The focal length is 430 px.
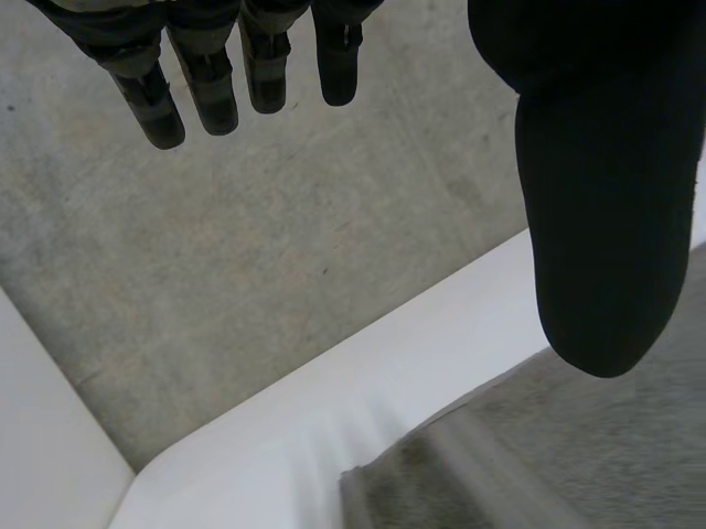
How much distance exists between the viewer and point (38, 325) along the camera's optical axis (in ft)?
1.78

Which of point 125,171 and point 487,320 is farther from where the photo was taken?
point 125,171

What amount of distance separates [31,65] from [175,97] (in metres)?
0.17

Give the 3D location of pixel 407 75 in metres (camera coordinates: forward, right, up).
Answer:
(0.612, 0.076, 0.274)

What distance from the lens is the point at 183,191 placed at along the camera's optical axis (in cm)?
56.4

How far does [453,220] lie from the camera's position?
25.32 inches

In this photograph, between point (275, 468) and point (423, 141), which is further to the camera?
point (423, 141)

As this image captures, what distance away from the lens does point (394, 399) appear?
1.326 ft

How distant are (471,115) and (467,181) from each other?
0.10 meters

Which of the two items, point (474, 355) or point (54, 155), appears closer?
point (474, 355)

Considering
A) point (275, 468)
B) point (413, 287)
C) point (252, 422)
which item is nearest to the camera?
point (275, 468)

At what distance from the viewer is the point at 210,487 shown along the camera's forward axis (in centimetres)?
43.1

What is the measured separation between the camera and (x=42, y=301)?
54.1cm

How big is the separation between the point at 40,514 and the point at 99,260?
28.3 cm

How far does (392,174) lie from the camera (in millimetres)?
618

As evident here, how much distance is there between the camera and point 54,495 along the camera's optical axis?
17.25 inches

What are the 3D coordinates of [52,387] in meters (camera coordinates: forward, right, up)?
(0.513, -0.360, -0.143)

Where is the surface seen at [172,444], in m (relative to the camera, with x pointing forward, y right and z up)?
(0.584, -0.246, -0.240)

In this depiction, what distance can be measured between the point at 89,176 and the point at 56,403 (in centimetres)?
27.8

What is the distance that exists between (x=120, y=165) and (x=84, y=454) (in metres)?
0.35

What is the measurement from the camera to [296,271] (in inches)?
23.69

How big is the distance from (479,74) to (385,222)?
260mm

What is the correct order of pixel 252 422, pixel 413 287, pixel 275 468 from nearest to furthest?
pixel 275 468, pixel 252 422, pixel 413 287
